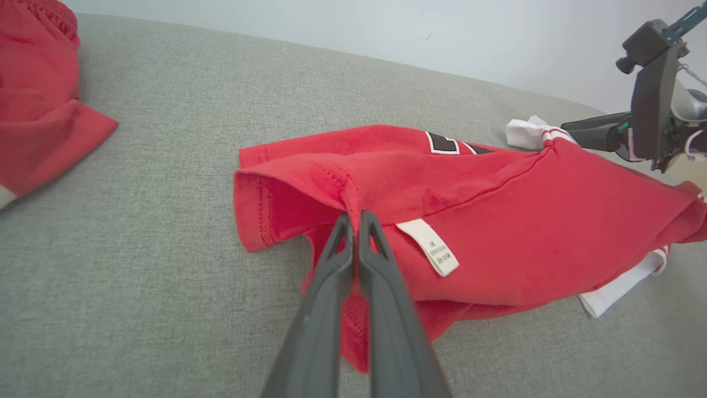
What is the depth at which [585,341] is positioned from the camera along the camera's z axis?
180 millimetres

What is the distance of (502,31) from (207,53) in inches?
22.58

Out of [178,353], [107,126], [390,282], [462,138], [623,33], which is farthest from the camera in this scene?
[623,33]

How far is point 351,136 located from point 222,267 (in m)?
0.123

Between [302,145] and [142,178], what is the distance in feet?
0.323

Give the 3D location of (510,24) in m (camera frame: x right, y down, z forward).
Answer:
(0.326, -0.344, 0.537)

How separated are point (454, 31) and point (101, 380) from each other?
2.170ft

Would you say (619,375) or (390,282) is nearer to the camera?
(390,282)

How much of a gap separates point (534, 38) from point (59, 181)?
77.8 cm

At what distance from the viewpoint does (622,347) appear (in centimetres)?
18.7

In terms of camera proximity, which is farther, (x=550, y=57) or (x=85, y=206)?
(x=550, y=57)

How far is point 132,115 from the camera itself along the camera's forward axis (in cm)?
18.2

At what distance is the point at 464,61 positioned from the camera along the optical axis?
0.585m

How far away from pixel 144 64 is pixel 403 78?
10.51 inches

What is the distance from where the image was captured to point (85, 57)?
21.3 cm

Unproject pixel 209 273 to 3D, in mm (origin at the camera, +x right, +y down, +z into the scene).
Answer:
(-73, 42, 137)

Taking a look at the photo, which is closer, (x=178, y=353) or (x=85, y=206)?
(x=178, y=353)

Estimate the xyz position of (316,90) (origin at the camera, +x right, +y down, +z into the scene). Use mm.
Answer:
(-34, -96, 256)

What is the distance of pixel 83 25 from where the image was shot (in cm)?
25.3

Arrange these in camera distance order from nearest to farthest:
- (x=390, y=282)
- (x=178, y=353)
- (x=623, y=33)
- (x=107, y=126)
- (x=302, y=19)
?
(x=390, y=282) < (x=178, y=353) < (x=107, y=126) < (x=302, y=19) < (x=623, y=33)

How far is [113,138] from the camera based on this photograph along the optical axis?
0.547ft

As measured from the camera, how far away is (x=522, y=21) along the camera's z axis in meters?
0.537

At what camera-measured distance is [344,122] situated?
0.233m
